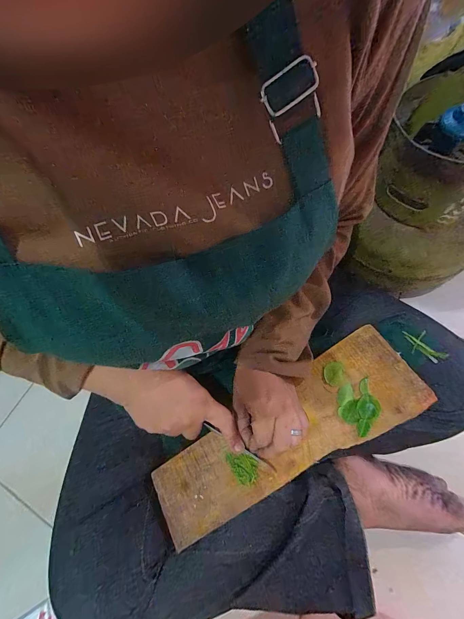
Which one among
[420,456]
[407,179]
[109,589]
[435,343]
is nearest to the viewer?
[109,589]

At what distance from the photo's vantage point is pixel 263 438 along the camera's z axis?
11.01 inches

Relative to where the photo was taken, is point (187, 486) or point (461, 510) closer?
point (187, 486)

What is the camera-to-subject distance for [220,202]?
152 millimetres

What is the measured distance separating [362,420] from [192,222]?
0.293m

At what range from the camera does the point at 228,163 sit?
151mm

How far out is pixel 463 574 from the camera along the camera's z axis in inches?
14.66

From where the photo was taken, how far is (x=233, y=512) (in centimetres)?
29.6

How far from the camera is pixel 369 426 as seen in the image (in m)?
0.305

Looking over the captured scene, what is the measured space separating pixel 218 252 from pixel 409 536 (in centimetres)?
50.8

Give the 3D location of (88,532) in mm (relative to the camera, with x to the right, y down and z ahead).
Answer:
(-156, 244, 293)

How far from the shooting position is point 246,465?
1.004 ft

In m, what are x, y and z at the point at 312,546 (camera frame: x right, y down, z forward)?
(0.098, 0.288, 0.325)

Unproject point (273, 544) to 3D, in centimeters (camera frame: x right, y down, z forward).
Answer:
(5.0, 28.4, 32.4)

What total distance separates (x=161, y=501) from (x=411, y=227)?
0.488 meters

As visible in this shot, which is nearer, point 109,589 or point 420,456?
point 109,589

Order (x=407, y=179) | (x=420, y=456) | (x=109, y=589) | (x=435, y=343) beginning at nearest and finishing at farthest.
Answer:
(x=109, y=589) < (x=435, y=343) < (x=407, y=179) < (x=420, y=456)

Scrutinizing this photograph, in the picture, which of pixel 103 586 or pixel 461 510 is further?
pixel 461 510

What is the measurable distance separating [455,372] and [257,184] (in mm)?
343

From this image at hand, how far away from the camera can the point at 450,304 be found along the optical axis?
0.568 meters

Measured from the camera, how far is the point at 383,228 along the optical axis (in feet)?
1.367

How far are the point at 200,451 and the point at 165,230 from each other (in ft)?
0.899

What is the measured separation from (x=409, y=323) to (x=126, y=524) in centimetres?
42.6
